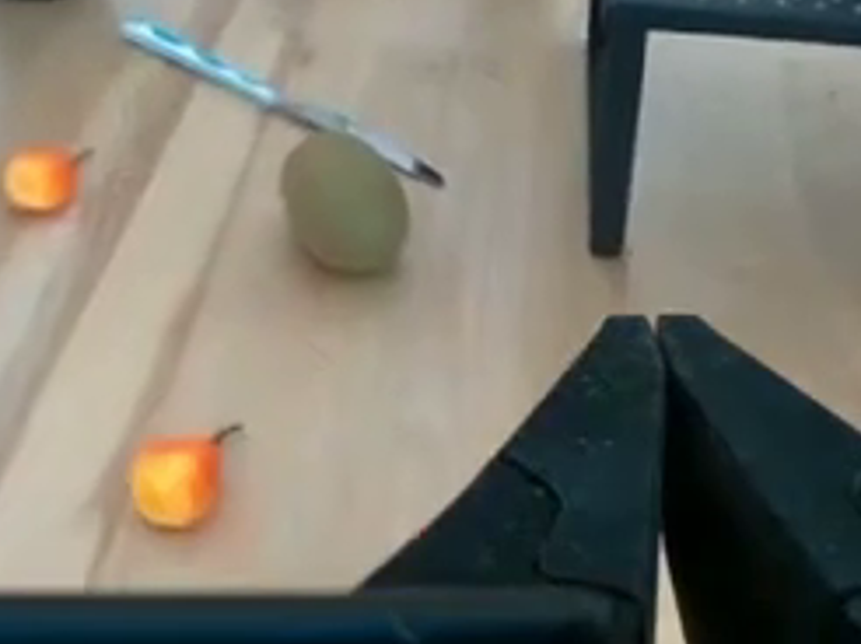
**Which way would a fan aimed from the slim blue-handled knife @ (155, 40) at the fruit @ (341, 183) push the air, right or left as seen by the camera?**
right

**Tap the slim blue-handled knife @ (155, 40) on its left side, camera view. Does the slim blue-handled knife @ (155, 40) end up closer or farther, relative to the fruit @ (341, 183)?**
closer

